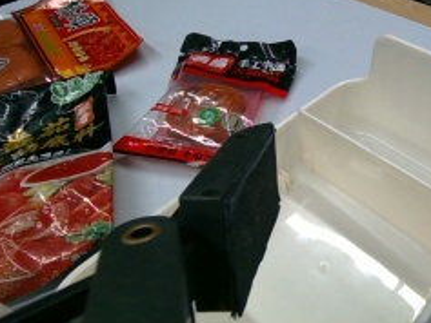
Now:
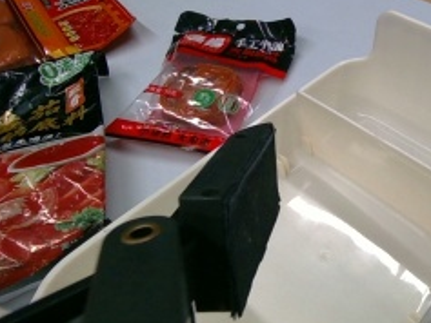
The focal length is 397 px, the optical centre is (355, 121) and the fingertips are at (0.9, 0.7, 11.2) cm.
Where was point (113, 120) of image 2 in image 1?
[121, 137]
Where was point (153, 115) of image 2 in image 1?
[159, 132]
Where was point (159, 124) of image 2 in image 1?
[164, 141]
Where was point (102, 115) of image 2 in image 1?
[111, 132]
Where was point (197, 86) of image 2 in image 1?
[202, 104]
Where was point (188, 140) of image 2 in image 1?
[192, 156]
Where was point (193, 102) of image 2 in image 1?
[198, 120]
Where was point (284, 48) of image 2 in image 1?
[286, 68]
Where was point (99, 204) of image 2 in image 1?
[107, 217]
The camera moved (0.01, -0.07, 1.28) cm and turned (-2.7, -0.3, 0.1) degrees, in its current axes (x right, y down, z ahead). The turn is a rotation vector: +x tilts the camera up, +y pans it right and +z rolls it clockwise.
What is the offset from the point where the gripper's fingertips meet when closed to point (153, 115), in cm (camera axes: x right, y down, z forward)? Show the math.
Match in image 1: (159, 132)
Lens distortion: small
Without the rotation = (159, 132) rotated by (2.7, 0.3, -0.1) degrees = (162, 114)
Parallax in x = 162 − 153 = 9 px, too small to triangulate
Estimated depth ≈ 28.9 cm
Right of the camera = (x − centre x) × depth / focal length = (153 − 355) × 28.9 / 397 = -14.7 cm
Down from the camera = (y − centre y) × depth / focal length = (115 − 121) × 28.9 / 397 = -0.4 cm
From the fingertips = (right, down, depth) − fingertips = (-14.7, -0.4, 28.9) − (0.9, 0.7, 11.2) = (-15.6, -1.1, 17.7) cm
Between the fingers? no
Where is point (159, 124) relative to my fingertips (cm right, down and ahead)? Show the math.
Match in image 1: (164, 141)
Lens distortion: small
Without the rotation = (164, 141) rotated by (2.7, 0.3, -0.1) degrees = (167, 123)
Parallax in x = 167 − 159 = 8 px, too small to triangulate
Estimated depth ≈ 28.5 cm
Right of the camera = (x − centre x) × depth / focal length = (159 − 355) × 28.5 / 397 = -14.1 cm
Down from the camera = (y − centre y) × depth / focal length = (124 − 121) × 28.5 / 397 = 0.2 cm
From the fingertips = (right, down, depth) − fingertips = (-14.1, 0.2, 28.5) − (0.9, 0.7, 11.2) = (-15.0, -0.5, 17.3) cm
Between the fingers? no
